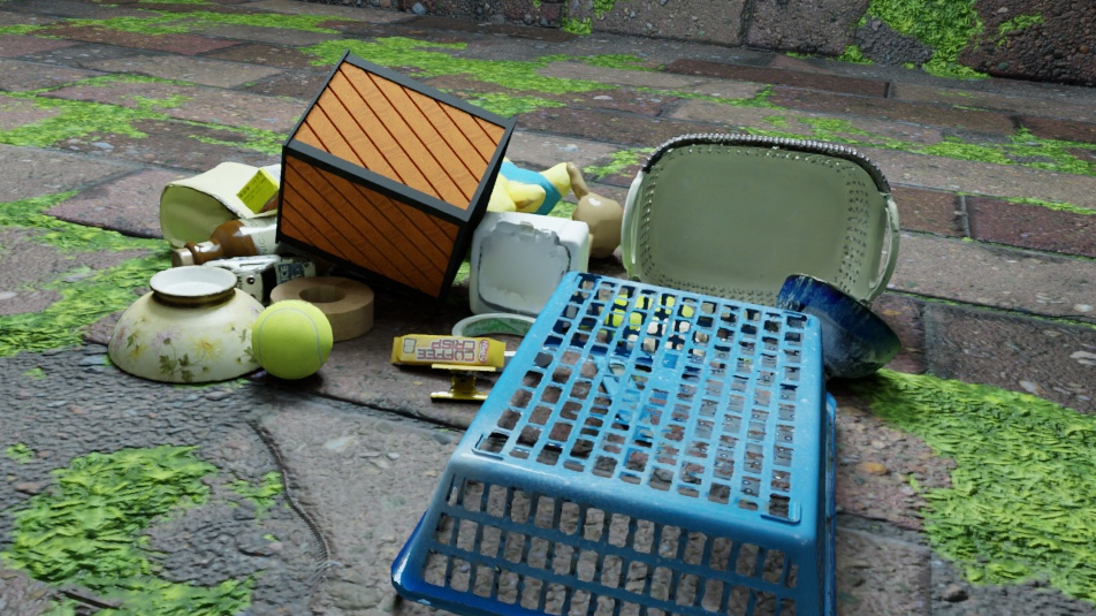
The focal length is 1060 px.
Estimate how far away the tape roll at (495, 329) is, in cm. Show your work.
Edges: (455, 323), (513, 353)
Real span: about 5.8 cm
Span in pixels = sqrt((513 - 455)^2 + (353 - 323)^2) = 65 px
Distance = focal length * real span / span in pixels = 1060 * 5.8 / 65 = 94.6 cm
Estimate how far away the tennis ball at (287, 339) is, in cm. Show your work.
Edges: (251, 339), (333, 339)
Real span: about 6.7 cm
Span in pixels = 333 - 251 = 82 px
Distance = focal length * real span / span in pixels = 1060 * 6.7 / 82 = 86.6 cm
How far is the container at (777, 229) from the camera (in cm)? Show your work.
Edges: (623, 214), (900, 235)
Real span: about 27.4 cm
Span in pixels = sqrt((900 - 623)^2 + (235 - 214)^2) = 278 px
Distance = focal length * real span / span in pixels = 1060 * 27.4 / 278 = 104.5 cm
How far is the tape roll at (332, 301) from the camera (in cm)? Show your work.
Edges: (288, 280), (367, 331)
Real span: about 8.6 cm
Span in pixels = sqrt((367 - 288)^2 + (331 - 280)^2) = 94 px
Distance = focal length * real span / span in pixels = 1060 * 8.6 / 94 = 97.0 cm
